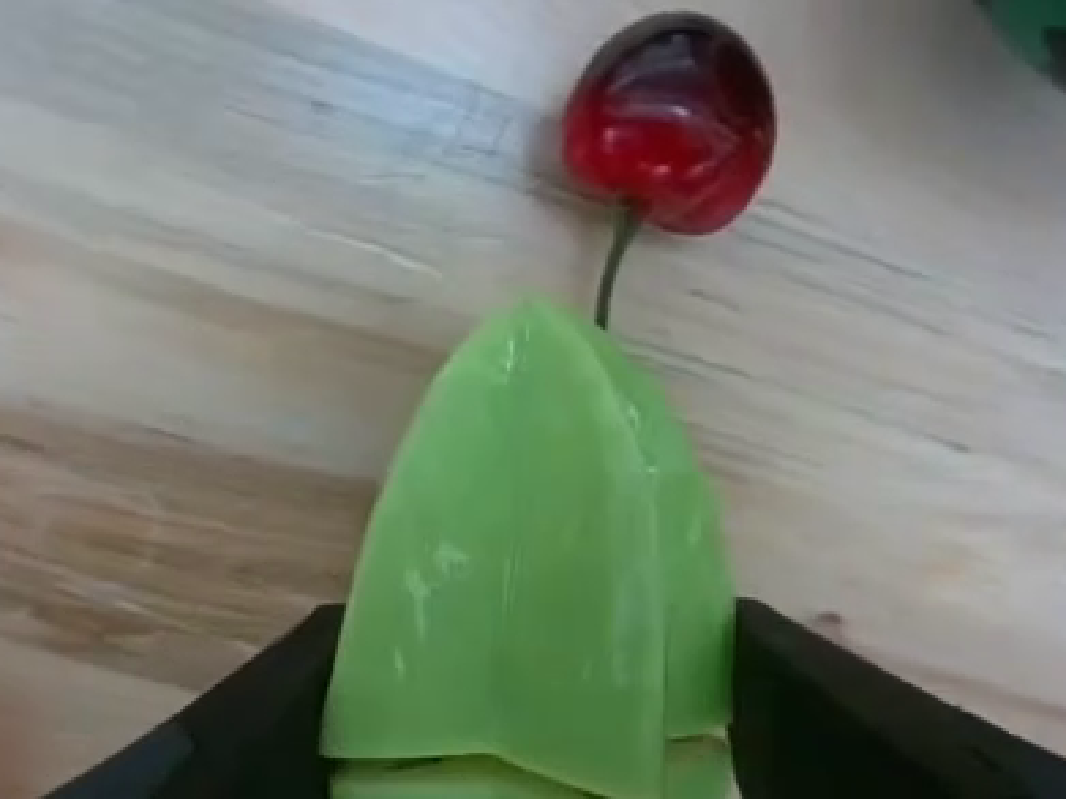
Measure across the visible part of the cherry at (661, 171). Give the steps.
True span ≈ 2.4 cm
Endpoints: (580, 74), (712, 231)
Span in the image = √((712 − 580)² + (231 − 74)²) = 205 px
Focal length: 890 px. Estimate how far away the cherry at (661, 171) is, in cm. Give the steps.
Depth = focal length × true span ÷ span in the image = 890 × 2.4 ÷ 205 = 10.4 cm
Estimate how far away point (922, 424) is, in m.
0.127
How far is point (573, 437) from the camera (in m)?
0.089
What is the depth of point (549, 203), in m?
0.115
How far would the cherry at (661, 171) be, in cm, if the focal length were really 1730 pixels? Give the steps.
Depth = focal length × true span ÷ span in the image = 1730 × 2.4 ÷ 205 = 20.3 cm
